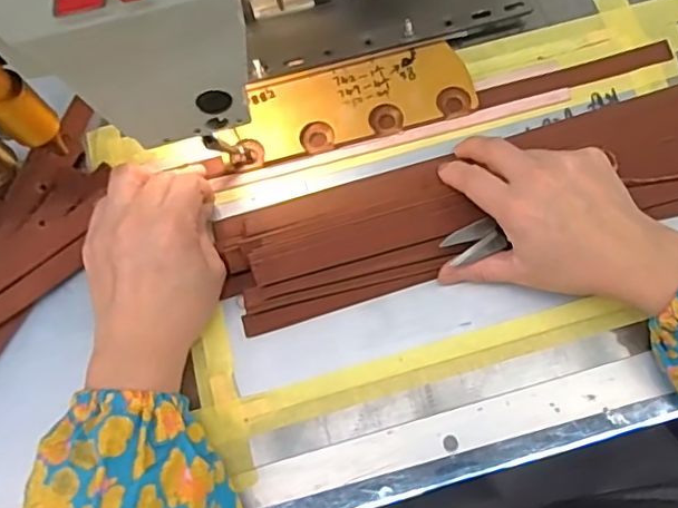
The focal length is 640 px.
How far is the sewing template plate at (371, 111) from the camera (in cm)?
45.6
